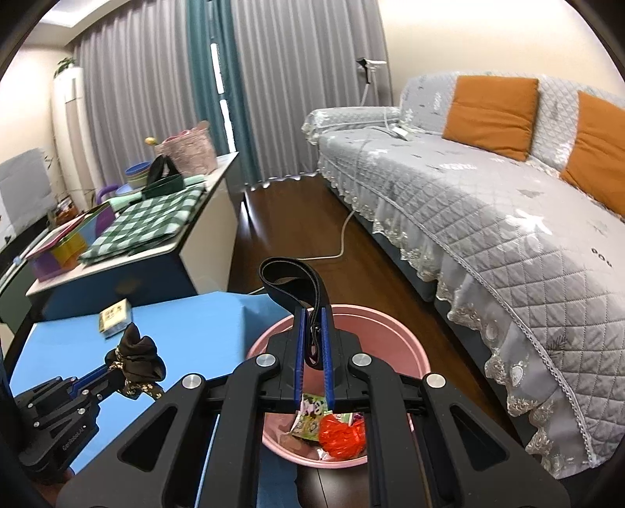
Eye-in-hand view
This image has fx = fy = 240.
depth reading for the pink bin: 33.3 cm.
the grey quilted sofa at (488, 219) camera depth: 32.9 cm.
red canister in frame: No.
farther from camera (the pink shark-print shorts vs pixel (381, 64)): Not found.
